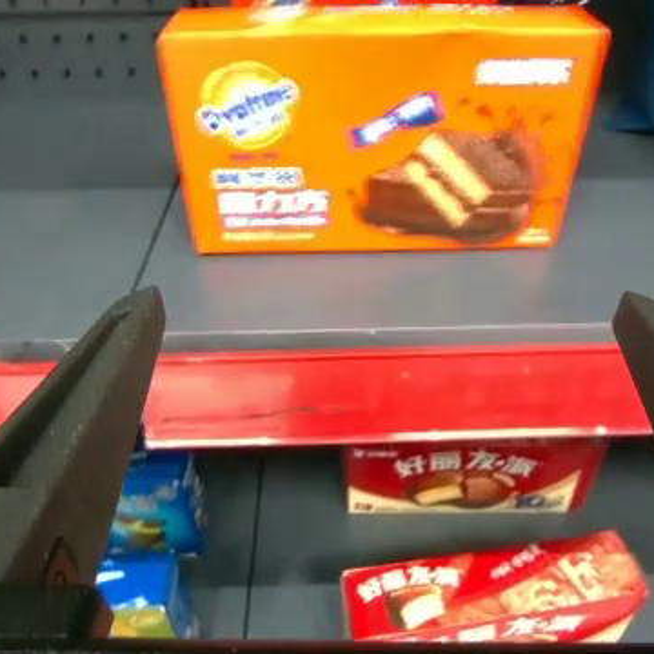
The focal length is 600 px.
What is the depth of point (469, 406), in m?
0.263
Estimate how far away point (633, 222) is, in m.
0.329
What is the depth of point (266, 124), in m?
0.249
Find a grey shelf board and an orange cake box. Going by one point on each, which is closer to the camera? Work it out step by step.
Grey shelf board: at (320, 542), depth ≈ 64.7 cm
Orange cake box: at (380, 124), depth ≈ 25.5 cm
Compare the depths: 25.5 < 64.7
Closer: orange cake box
